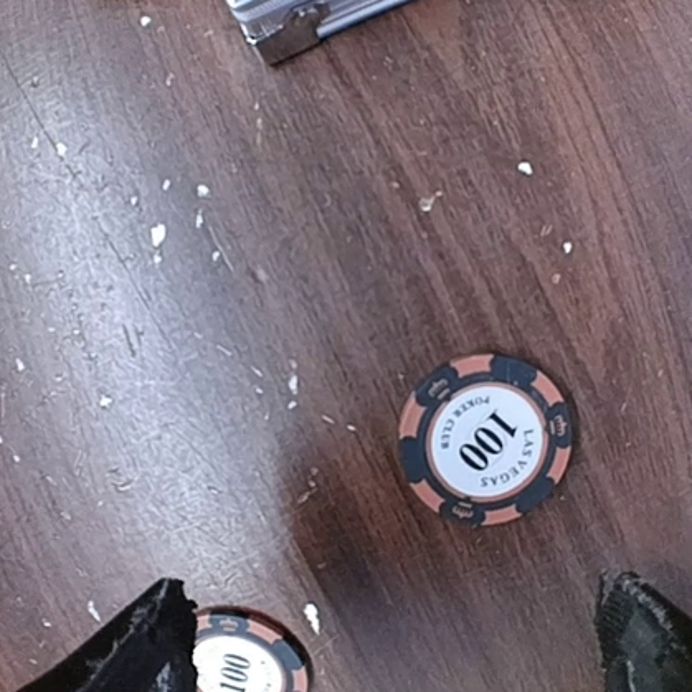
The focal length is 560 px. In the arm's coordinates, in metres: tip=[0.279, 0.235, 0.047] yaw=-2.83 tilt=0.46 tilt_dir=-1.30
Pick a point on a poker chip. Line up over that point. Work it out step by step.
Poker chip: pixel (486, 425)
Spot straight below the gripper: (394, 544)
Offset right in the image: about 0.020 m
Offset up in the image: about 0.030 m
Image right, in the arm's axes = (cos(yaw), sin(yaw)) = (cos(-2.83), sin(-2.83)) = (-0.952, -0.307)
Image up, in the arm's axes = (-sin(yaw), cos(yaw)) = (0.307, -0.952)
Move = offset right * image right + offset up * image up = 0.020 * (-0.952, -0.307) + 0.030 * (0.307, -0.952) = (-0.010, -0.035) m
New position = tip + move = (0.279, 0.235) + (-0.010, -0.035) = (0.269, 0.200) m
Length of the move = sqrt((-0.010)^2 + (-0.035)^2) = 0.036 m
Already lined up (within 0.02 m)? 0.036 >= 0.02, so no
